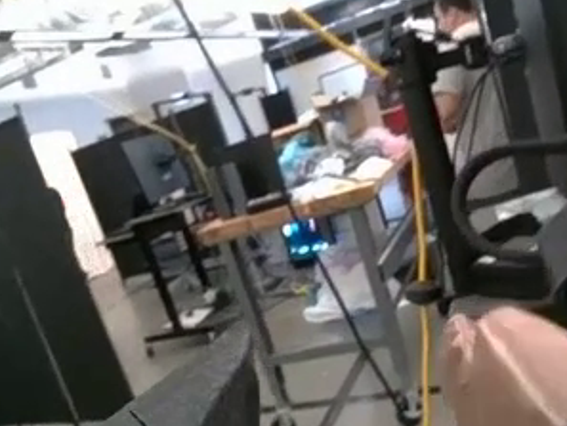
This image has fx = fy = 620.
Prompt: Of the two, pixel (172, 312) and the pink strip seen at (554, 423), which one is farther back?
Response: pixel (172, 312)

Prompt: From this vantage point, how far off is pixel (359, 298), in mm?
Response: 2681 millimetres

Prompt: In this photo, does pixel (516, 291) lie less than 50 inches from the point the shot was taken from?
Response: yes

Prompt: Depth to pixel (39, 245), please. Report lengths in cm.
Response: 331.0 centimetres

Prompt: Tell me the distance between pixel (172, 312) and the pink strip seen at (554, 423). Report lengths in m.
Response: 4.438 metres

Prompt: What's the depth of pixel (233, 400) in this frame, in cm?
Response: 8.1 centimetres

